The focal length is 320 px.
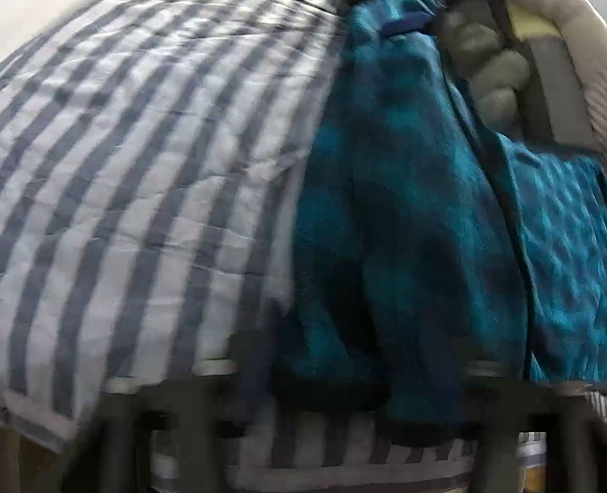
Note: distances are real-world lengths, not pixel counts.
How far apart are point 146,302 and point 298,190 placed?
8.8 centimetres

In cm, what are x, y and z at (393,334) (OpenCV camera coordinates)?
(3.4, 3.4, 11.5)

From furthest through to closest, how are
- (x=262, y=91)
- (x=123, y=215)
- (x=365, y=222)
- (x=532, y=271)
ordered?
(x=532, y=271), (x=262, y=91), (x=365, y=222), (x=123, y=215)

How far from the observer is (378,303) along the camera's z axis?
12.1 centimetres

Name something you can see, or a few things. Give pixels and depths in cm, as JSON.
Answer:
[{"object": "blue-and-white striped quilt", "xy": [128, 148], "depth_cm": 12.4}]

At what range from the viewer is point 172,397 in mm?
72

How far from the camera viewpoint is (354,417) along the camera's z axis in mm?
119

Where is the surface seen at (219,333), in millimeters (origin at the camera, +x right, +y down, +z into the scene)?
(-33, 33, 115)

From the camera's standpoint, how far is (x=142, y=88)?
0.14 meters

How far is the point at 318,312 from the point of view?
0.12 metres

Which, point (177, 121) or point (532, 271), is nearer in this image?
point (177, 121)

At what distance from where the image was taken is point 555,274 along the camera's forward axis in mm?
215

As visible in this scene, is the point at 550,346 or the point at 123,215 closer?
the point at 123,215

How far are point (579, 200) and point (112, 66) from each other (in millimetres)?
557

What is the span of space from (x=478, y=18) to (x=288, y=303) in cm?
18.9

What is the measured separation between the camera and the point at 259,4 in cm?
19.8

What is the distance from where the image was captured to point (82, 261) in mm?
101

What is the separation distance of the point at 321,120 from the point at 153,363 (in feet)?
0.49
